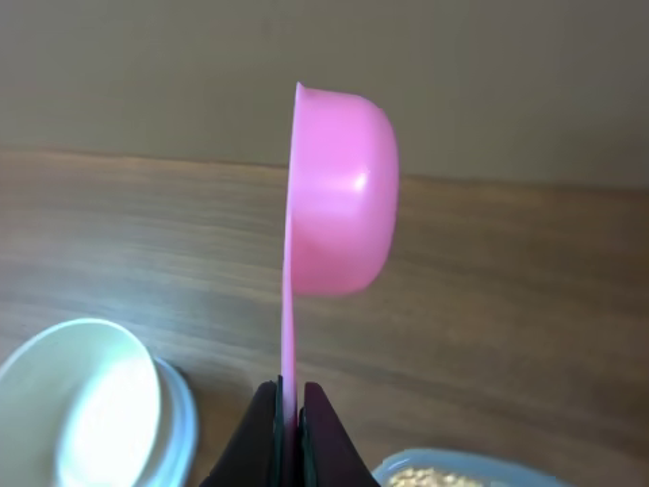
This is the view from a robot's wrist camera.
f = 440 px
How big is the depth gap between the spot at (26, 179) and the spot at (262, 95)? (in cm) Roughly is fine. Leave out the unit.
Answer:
17
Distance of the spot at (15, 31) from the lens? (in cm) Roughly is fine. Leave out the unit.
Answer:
44
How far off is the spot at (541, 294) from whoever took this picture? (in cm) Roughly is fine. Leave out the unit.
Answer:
43
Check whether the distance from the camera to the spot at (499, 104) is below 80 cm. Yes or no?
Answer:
Yes
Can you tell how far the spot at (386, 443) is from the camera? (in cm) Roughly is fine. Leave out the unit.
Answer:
38
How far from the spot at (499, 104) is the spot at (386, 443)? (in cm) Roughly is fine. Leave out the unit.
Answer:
31
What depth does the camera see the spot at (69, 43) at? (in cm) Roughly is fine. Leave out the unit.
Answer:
44
